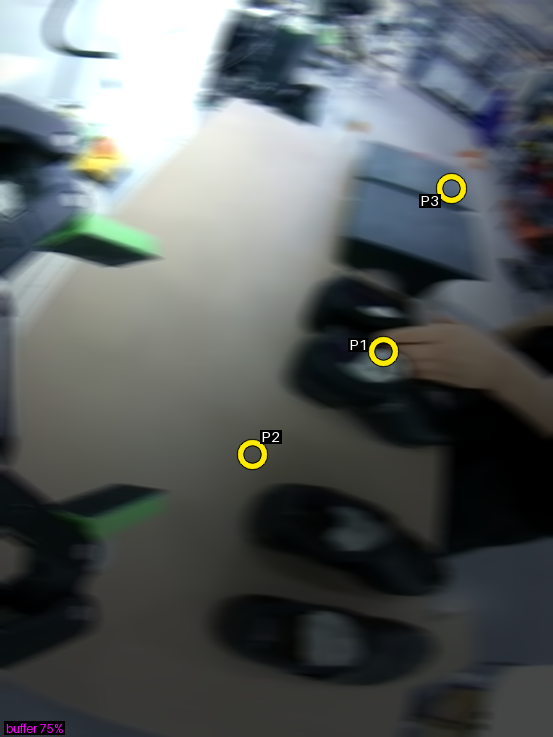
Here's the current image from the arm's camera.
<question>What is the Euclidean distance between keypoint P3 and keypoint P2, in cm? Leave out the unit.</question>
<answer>73.9</answer>
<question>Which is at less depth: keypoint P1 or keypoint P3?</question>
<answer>keypoint P1</answer>
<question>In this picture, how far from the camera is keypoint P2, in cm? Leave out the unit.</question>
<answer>47.8</answer>
